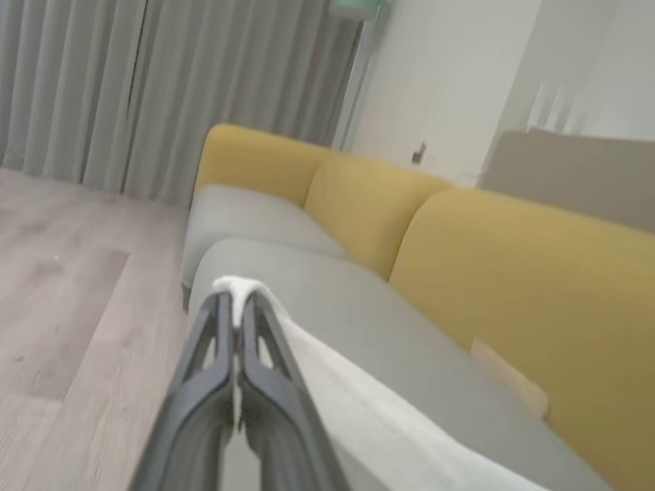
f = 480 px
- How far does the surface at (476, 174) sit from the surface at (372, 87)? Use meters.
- approximately 1.48 metres
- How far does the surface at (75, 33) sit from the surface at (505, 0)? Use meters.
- approximately 2.62 metres
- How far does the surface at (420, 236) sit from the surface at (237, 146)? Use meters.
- approximately 1.50 metres
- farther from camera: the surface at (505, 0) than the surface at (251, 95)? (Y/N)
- N
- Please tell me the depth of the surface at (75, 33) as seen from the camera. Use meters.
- approximately 3.02 metres
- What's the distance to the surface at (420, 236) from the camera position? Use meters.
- approximately 1.53 metres
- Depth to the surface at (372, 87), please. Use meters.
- approximately 3.15 metres
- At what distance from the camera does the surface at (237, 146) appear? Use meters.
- approximately 2.69 metres
